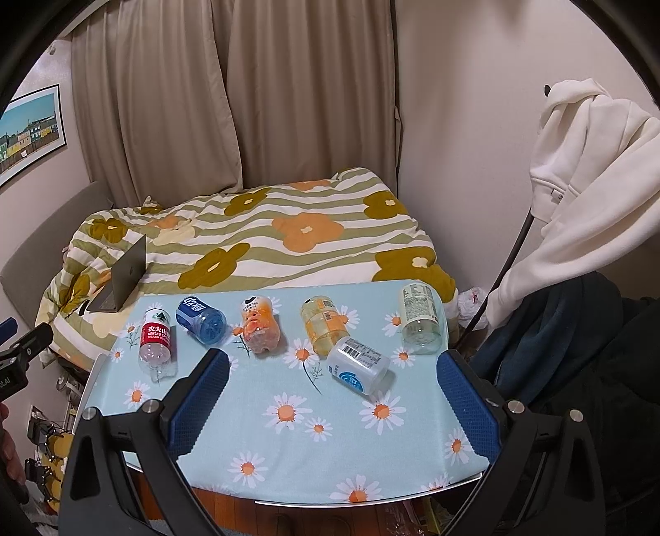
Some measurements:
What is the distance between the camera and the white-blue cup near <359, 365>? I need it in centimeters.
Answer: I'd say 31.2 cm.
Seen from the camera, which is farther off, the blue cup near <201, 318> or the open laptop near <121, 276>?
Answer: The open laptop, I'd say.
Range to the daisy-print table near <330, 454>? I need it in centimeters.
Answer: That's 27.1 cm.
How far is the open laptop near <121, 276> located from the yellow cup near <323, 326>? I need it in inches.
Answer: Straight line: 33.5 in.
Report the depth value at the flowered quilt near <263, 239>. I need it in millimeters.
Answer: The flowered quilt near <263, 239> sits about 920 mm away.
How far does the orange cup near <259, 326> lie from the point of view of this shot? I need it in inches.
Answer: About 14.4 in.
